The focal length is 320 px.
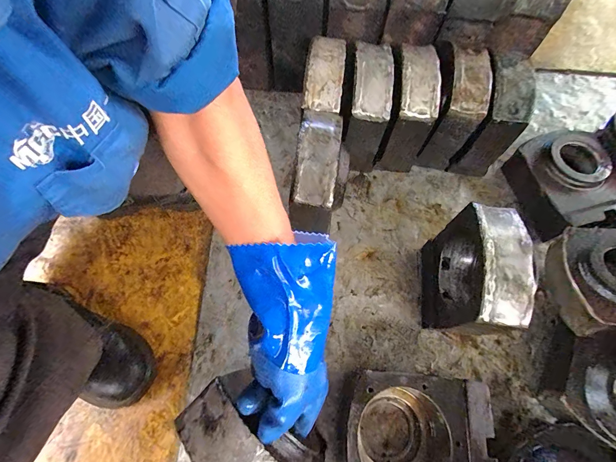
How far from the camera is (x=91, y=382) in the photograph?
0.459 metres

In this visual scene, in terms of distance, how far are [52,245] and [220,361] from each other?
377 millimetres

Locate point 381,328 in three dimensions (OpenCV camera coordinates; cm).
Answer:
(12.2, 16.2, 54.0)

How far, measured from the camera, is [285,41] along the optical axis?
59.2cm

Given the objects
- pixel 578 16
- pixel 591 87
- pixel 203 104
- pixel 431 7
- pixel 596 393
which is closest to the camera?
pixel 203 104

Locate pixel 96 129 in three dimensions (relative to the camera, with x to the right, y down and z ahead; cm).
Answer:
(-14.4, -6.9, 22.1)

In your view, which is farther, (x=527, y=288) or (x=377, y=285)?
(x=377, y=285)

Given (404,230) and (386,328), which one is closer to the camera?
(386,328)

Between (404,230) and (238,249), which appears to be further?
(404,230)

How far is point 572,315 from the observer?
0.483 metres

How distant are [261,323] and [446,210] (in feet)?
1.494

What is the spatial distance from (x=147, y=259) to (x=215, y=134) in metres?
0.386

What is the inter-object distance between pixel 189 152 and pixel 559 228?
2.034 ft

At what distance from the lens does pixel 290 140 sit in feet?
2.177

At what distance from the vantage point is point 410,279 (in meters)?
0.569

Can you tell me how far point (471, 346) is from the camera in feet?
1.740

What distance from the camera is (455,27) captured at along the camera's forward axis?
56.8 cm

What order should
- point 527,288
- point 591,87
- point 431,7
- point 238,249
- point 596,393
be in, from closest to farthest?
point 238,249 < point 527,288 < point 596,393 < point 431,7 < point 591,87

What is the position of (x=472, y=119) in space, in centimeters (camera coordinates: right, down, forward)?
(26.5, -18.0, 52.2)

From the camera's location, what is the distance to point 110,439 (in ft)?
1.560

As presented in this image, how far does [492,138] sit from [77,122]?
1.915 feet

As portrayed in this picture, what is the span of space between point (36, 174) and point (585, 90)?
41.07 inches

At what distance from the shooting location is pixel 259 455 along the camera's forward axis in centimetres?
30.4
